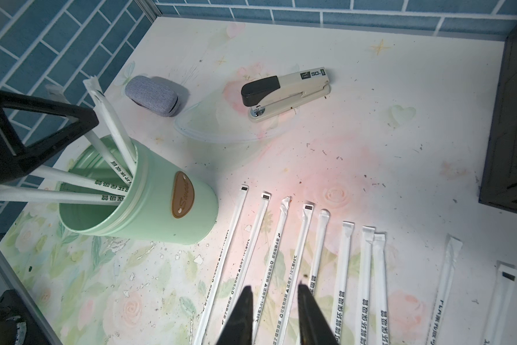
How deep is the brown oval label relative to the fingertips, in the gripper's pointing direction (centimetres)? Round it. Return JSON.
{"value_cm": 16}
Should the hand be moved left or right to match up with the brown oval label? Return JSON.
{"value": "left"}
